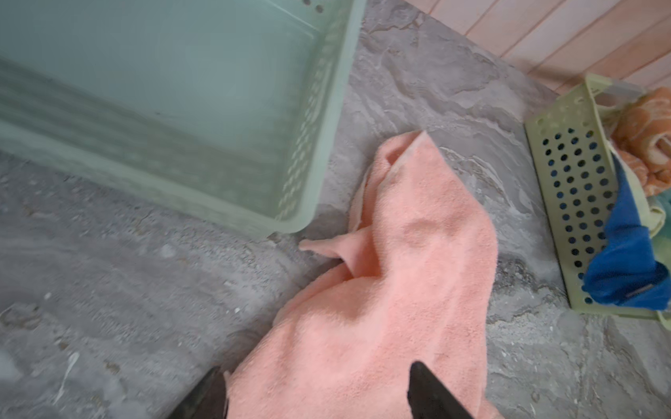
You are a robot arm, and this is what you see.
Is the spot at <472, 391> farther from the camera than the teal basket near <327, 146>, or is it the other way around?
That would be the spot at <472, 391>.
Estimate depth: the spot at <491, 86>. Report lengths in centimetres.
The spot at <491, 86> sits about 42.7 centimetres away.
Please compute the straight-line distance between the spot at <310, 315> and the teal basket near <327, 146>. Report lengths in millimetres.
The distance is about 118 millimetres.
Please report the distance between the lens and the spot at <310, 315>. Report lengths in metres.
Its depth is about 0.198 metres.
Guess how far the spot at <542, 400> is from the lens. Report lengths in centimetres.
Its depth is about 32.3 centimetres.
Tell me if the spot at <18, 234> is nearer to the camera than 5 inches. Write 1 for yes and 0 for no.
0
